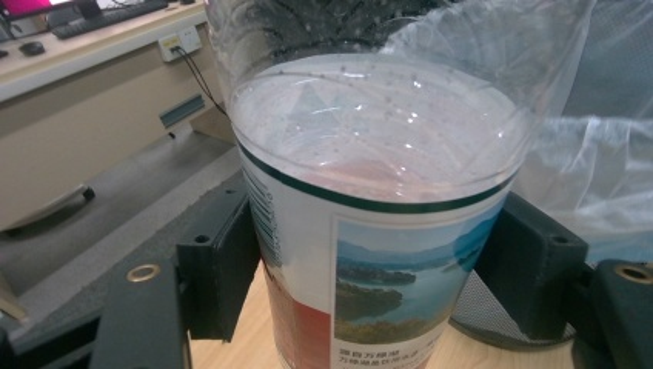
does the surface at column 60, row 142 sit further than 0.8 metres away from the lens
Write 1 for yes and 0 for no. 1
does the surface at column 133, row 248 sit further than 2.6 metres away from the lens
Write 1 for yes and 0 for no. 0
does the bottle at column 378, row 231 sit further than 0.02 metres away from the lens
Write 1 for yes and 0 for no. 1
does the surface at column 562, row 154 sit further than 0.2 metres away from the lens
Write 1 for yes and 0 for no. 0
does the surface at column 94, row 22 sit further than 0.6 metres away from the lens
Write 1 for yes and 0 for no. 1
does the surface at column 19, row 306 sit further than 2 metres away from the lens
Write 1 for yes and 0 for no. 0
